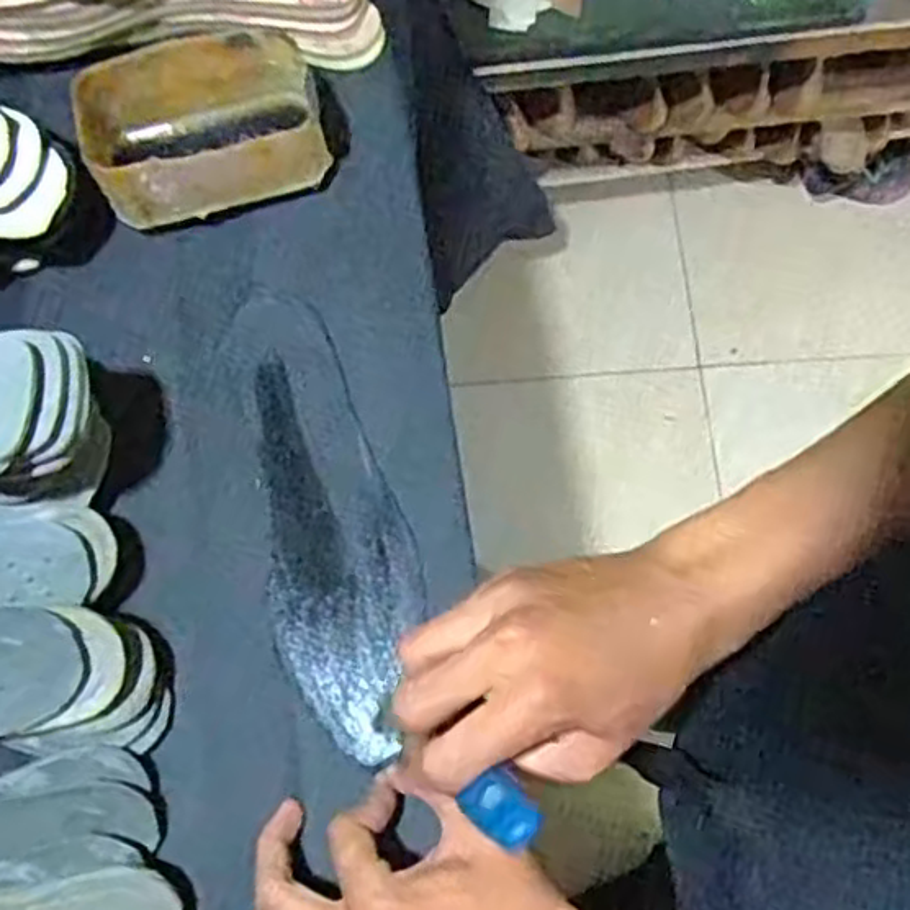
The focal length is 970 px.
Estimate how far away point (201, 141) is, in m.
0.51
